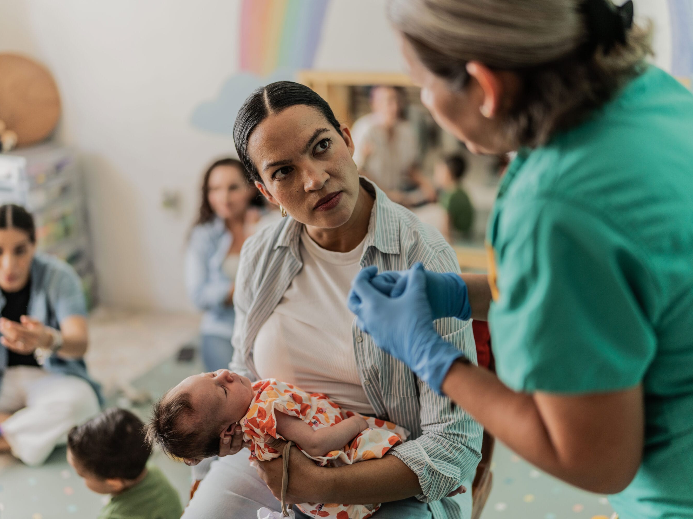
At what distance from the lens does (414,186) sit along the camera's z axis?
3660 mm

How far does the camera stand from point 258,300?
1.57m

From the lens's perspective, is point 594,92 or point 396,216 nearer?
point 594,92

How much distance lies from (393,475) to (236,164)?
1.85 metres

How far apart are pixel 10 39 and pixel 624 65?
12.4ft

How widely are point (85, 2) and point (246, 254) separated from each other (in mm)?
2566

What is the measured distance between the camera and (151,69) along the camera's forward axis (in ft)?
11.3

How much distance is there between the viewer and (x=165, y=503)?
183 centimetres

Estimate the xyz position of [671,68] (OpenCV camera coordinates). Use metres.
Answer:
(1.35, -0.80, 2.67)

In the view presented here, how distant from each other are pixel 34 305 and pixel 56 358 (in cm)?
24

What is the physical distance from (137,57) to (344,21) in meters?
1.20

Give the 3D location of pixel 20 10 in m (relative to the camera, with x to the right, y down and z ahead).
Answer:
(-1.86, -1.43, 3.57)

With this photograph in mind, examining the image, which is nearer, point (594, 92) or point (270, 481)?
point (594, 92)

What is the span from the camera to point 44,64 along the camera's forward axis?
3.63 meters

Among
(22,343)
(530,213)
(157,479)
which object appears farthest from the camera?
(22,343)

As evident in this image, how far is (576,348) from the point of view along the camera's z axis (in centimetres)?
75

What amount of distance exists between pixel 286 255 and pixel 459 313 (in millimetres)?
570

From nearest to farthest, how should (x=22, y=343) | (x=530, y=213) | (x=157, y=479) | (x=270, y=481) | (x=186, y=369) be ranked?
(x=530, y=213) → (x=270, y=481) → (x=157, y=479) → (x=22, y=343) → (x=186, y=369)

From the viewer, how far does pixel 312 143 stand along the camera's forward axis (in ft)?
4.53

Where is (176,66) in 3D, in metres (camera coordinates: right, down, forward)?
(-0.92, -1.05, 3.41)

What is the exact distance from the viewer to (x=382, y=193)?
1.54m

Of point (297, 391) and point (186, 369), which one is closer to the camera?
point (297, 391)

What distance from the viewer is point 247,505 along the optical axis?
57.2 inches
